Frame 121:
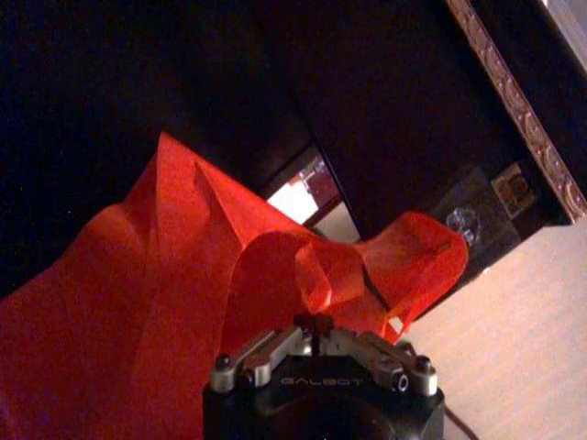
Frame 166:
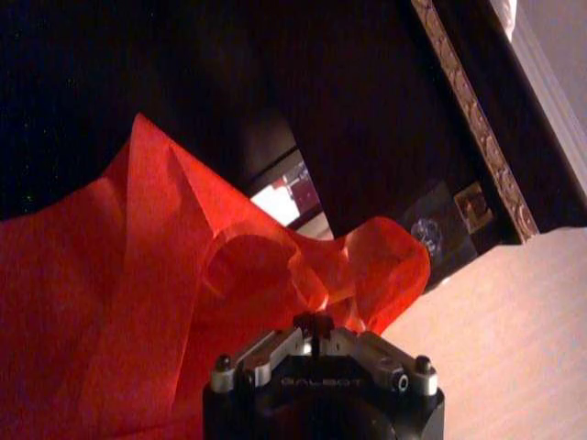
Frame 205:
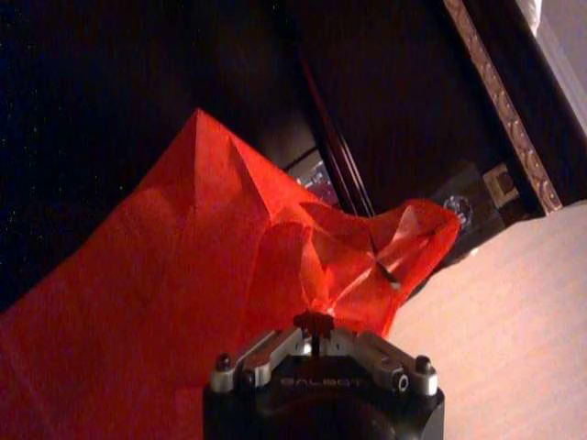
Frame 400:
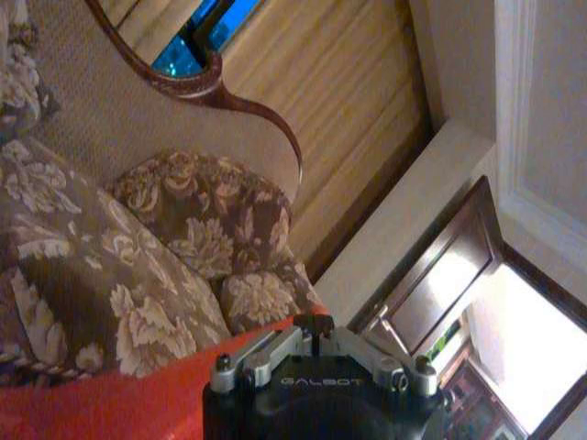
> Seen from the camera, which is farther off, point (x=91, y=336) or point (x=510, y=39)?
point (x=510, y=39)
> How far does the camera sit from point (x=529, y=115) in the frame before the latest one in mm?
270
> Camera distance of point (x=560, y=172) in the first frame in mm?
236
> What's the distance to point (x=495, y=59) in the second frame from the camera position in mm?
267
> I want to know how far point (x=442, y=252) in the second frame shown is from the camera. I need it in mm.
247
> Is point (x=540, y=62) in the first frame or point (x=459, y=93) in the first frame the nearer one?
point (x=540, y=62) in the first frame
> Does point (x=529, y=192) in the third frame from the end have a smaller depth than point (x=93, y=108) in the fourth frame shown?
yes
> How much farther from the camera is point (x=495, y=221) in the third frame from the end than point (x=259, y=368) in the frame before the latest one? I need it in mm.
120
